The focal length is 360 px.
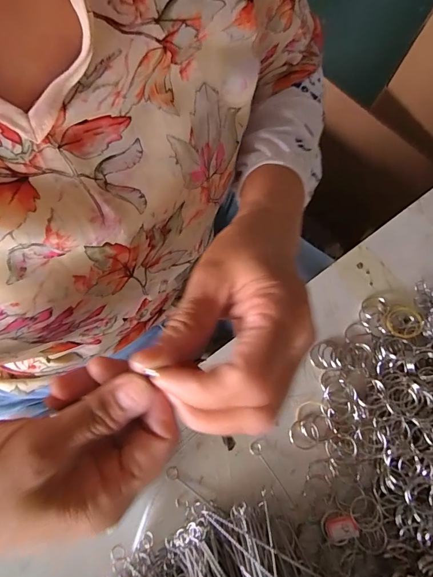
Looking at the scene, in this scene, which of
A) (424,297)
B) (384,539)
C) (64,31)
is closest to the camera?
(64,31)

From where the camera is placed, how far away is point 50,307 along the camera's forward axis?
0.628 ft

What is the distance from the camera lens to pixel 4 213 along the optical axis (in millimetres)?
151

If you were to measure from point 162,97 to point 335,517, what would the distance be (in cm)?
32.9

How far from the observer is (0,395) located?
1.147 feet

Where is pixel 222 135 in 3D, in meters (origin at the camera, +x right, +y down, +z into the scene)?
(0.004, -0.095, 0.225)

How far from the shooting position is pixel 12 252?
164 mm

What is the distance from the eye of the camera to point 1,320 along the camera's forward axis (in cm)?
18.2

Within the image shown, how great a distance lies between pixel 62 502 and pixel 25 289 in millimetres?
98

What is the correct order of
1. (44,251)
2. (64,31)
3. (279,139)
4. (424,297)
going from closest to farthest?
(64,31), (44,251), (279,139), (424,297)

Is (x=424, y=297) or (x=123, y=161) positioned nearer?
(x=123, y=161)

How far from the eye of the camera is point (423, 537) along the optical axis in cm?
27.1

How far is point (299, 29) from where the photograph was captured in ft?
0.901

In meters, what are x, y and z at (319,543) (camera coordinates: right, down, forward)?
(0.083, 0.207, 0.293)

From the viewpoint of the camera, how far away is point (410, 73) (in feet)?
2.283

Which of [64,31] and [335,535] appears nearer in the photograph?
[64,31]

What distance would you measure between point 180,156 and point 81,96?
6.1 centimetres

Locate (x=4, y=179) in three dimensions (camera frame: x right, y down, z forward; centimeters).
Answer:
(-9.0, -4.6, 15.2)

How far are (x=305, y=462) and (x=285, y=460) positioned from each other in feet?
0.055

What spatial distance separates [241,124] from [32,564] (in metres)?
0.372

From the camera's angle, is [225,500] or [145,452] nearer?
[145,452]

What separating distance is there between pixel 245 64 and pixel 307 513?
1.108 feet

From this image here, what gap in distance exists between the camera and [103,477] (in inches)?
6.20
